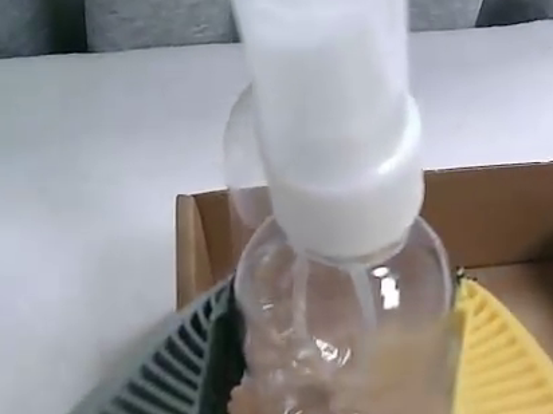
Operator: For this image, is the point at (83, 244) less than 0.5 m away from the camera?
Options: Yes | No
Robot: Yes
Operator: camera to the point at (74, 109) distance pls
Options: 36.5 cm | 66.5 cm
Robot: 36.5 cm
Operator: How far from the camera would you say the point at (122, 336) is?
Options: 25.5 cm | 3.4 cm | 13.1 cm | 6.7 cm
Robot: 25.5 cm
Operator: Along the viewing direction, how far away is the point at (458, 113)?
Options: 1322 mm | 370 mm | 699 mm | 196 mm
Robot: 370 mm
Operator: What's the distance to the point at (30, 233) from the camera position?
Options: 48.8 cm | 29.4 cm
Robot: 29.4 cm
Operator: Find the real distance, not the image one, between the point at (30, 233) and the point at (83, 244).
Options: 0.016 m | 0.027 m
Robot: 0.027 m
